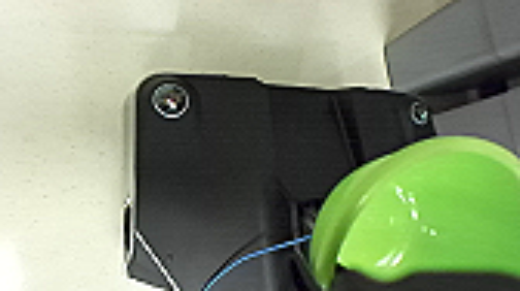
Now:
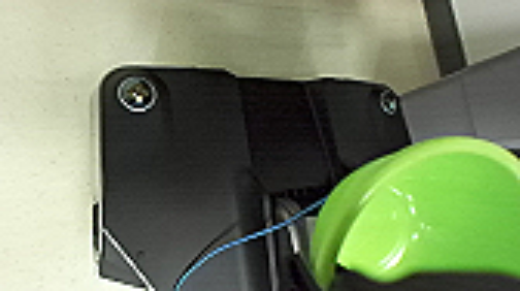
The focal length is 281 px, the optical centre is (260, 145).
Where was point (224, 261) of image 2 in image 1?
[250, 269]
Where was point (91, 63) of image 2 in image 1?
[126, 71]
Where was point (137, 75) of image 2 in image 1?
[172, 82]
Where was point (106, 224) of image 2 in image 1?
[139, 227]
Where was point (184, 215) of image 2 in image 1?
[212, 221]
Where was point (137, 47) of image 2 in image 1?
[169, 56]
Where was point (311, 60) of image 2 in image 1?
[339, 70]
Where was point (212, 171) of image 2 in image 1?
[240, 179]
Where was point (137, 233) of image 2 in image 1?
[167, 237]
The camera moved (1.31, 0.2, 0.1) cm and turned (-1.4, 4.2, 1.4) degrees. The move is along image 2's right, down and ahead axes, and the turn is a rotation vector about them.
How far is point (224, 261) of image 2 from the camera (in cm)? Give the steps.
In image 1: (250, 269)
Lens distortion: small
With the camera's turn undone = (250, 269) rotated by (1.4, -4.2, -1.4) degrees = (232, 262)
Parallax in x = 232 - 224 = 8 px, too small to triangulate
Depth ≈ 41.0 cm
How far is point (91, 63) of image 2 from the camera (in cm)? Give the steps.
In image 1: (126, 71)
Lens distortion: small
With the camera's turn undone = (126, 71) rotated by (1.4, -4.2, -1.4) degrees = (97, 64)
Parallax in x = 97 - 91 = 6 px, too small to triangulate
Depth ≈ 68.9 cm
